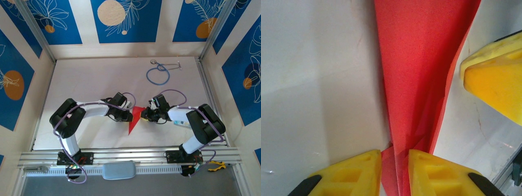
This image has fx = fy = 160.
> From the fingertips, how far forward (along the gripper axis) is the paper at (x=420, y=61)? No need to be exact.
About 0.02 meters.
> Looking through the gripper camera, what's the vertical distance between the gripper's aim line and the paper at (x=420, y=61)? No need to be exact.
0.05 meters up.
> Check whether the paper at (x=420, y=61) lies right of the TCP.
Yes.
